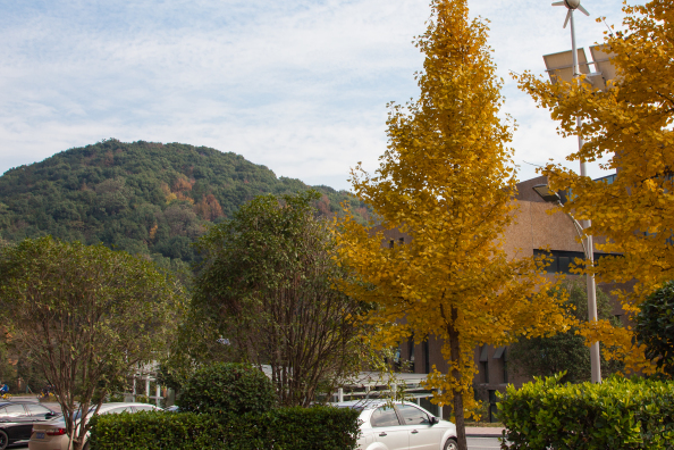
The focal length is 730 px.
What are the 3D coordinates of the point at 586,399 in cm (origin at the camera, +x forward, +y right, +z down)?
(431, 149, 104)

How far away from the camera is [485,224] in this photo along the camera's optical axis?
9115 mm

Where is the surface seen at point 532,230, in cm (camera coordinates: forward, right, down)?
(4271, 1168, 31)

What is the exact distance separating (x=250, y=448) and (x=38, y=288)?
22.8 ft

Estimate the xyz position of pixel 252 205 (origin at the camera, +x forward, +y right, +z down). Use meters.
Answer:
(11.37, -1.28, -0.31)

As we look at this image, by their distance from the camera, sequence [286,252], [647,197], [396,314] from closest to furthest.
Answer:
1. [647,197]
2. [396,314]
3. [286,252]

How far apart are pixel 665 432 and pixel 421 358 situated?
134 ft

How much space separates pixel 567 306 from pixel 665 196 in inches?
115

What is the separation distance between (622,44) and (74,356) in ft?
35.2

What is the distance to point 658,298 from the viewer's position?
5.53m

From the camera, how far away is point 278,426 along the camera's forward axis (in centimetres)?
830

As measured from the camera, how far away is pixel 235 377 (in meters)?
8.21

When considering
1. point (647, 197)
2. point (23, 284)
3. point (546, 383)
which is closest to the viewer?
point (546, 383)

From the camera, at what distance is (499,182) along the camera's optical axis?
357 inches

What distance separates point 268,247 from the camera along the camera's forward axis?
35.9ft

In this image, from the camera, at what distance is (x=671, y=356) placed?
5464 millimetres

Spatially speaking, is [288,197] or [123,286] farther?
[123,286]

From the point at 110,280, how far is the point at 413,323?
272 inches

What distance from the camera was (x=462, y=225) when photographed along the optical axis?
28.5ft

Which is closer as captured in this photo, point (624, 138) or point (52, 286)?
point (624, 138)

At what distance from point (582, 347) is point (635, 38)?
84.4 feet

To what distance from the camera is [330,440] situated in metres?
8.62
